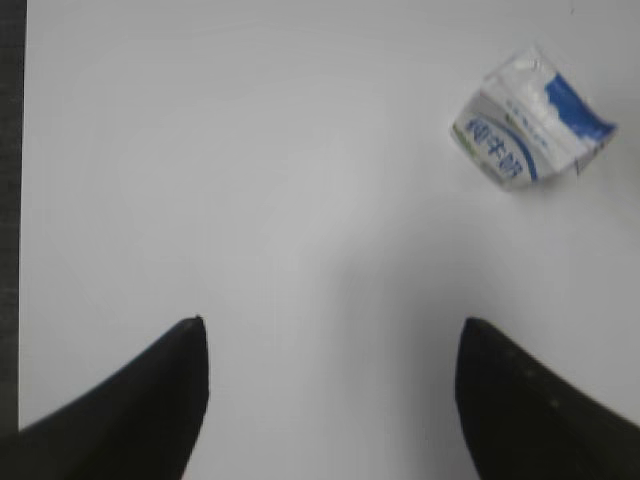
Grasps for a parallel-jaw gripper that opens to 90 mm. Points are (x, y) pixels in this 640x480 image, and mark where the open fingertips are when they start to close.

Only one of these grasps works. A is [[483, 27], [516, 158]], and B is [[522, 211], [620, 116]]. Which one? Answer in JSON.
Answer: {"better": "B", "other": "finger_hits_object"}

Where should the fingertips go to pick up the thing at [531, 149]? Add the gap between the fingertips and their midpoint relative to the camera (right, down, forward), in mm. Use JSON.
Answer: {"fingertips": [[482, 65], [590, 180]], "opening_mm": 88, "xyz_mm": [120, -58, 278]}

